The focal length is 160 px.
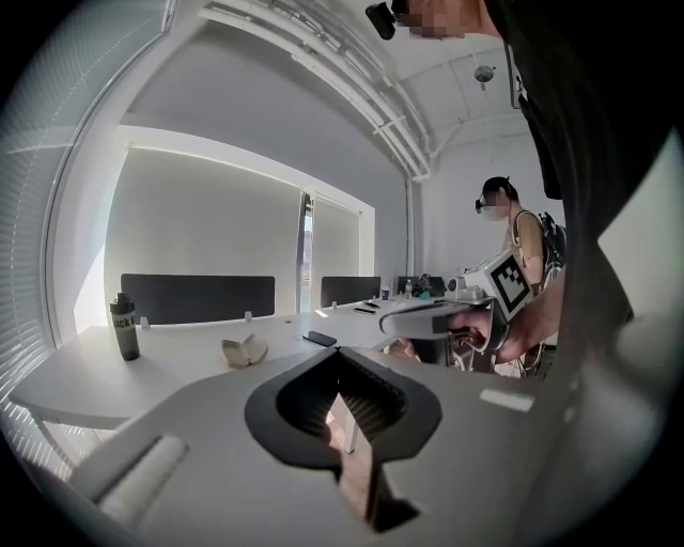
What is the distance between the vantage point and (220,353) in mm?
451

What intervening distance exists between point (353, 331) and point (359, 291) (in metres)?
0.699

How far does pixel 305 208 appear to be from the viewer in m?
1.305

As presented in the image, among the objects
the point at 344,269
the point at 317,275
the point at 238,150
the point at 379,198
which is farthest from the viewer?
the point at 379,198

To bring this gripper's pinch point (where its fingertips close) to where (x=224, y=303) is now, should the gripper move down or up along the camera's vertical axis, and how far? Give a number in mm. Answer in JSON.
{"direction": "down", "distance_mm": 113}

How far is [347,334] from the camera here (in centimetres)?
73.7

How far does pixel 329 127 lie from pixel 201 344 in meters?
1.928

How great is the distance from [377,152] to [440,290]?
209.1cm

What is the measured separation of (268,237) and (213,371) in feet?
2.935

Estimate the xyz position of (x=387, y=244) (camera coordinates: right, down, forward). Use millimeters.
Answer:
(626, -354, 2061)

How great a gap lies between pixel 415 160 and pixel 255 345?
10.495 feet

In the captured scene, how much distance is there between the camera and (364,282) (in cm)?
150.2

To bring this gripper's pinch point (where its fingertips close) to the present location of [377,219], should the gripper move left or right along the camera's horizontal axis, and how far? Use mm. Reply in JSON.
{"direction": "right", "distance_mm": 450}

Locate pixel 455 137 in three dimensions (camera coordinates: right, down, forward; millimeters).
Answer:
(2117, -2448, 2054)

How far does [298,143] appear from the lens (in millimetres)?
1049

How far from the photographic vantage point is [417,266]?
9.046 feet

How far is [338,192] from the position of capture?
1.408 m

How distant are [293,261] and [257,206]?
47.5 cm

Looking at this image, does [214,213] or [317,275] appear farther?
[317,275]

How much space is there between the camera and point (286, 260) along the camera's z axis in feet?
3.852

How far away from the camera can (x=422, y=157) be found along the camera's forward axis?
6.769ft

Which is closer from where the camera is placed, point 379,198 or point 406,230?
point 379,198

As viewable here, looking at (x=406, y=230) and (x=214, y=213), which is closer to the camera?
(x=214, y=213)

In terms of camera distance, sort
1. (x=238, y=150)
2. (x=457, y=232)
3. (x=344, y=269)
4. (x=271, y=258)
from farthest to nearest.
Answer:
(x=457, y=232) > (x=344, y=269) > (x=271, y=258) > (x=238, y=150)

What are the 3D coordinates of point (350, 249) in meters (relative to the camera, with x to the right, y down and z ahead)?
(0.110, -0.235, 1.742)

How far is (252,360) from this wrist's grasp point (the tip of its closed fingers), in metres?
0.465

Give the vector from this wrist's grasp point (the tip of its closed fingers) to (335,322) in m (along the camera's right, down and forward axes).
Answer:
(-0.036, 0.249, 0.815)
